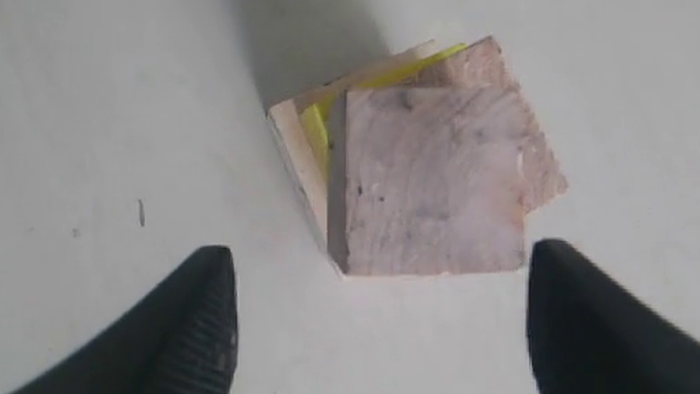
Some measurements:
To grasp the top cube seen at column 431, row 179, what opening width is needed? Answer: 4.3 cm
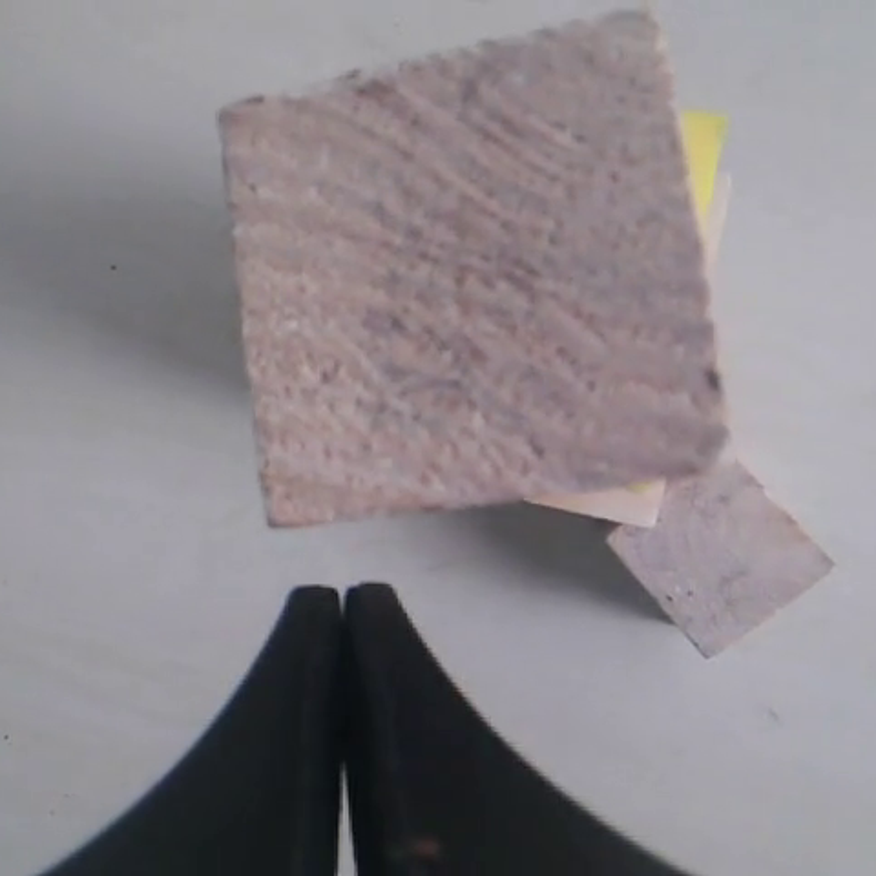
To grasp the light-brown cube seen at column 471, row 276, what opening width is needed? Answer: 5.2 cm
